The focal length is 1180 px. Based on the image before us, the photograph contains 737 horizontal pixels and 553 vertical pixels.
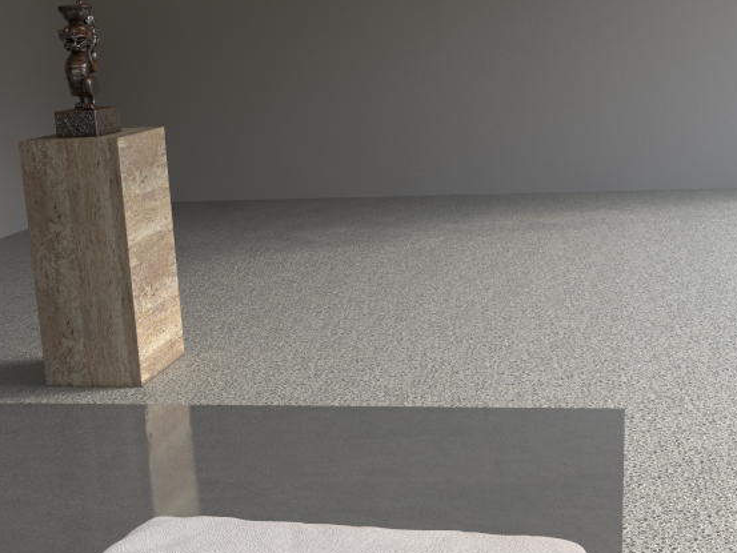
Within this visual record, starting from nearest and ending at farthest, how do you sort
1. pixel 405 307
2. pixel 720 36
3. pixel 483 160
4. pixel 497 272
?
pixel 405 307, pixel 497 272, pixel 720 36, pixel 483 160

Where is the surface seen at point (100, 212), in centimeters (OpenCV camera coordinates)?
(-73, -18, 325)

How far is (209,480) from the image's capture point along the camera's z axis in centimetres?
261

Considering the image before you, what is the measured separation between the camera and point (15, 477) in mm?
2709

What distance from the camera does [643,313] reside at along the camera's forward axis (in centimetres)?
379

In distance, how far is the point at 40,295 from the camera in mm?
3344

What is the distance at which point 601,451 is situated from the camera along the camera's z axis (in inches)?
104

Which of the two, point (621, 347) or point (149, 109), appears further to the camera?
point (149, 109)

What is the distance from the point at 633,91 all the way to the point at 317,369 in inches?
138

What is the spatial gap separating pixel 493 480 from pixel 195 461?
70 centimetres

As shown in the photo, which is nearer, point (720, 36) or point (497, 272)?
point (497, 272)

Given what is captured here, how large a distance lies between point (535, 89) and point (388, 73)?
82 centimetres

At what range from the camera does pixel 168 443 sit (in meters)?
2.87

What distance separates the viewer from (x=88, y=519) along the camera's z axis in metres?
2.45

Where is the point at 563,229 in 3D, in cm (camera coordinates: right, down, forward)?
(89, -21, 534)

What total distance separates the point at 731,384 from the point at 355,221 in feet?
10.1

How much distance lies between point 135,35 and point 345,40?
4.07 ft

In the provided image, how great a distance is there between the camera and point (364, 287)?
442cm

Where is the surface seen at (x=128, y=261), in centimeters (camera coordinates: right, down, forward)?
(-66, -4, 326)

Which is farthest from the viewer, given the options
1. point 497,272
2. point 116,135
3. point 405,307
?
point 497,272

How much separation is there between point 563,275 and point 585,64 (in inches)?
88.0

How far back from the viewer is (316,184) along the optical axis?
6.76 meters

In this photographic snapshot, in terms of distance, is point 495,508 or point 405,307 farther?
point 405,307
